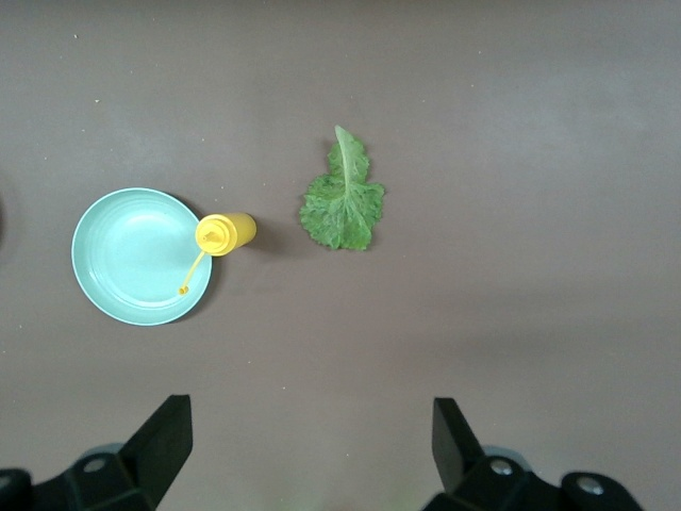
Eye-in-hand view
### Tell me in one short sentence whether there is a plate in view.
Yes, there is a plate in view.

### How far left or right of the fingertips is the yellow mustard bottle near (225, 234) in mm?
117 left

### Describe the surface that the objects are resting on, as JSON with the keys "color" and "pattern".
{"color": "grayish brown", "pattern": "plain"}

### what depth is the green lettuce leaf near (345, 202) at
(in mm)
588

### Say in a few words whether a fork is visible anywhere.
No, no fork visible.

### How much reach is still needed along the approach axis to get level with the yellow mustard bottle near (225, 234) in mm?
300

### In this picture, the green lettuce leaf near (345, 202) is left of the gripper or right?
right

